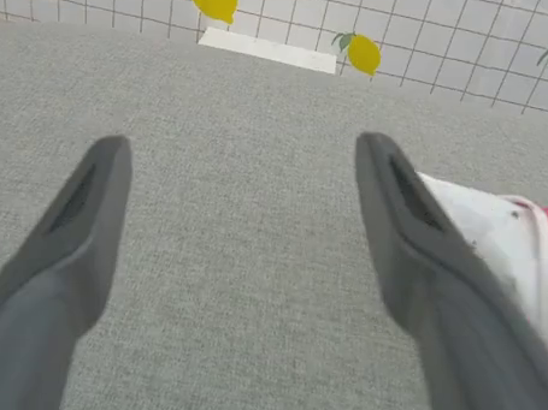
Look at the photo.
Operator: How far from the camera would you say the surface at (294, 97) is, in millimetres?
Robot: I'd say 387 mm.
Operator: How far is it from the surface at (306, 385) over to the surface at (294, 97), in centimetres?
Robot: Around 21.1 cm.
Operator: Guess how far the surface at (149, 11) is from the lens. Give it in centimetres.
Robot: Looks like 93.9 cm.
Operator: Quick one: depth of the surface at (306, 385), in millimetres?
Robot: Maybe 226 mm.
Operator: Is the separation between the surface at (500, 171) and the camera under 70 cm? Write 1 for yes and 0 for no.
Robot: 1
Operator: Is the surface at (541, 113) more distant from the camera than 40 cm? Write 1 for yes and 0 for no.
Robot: 1
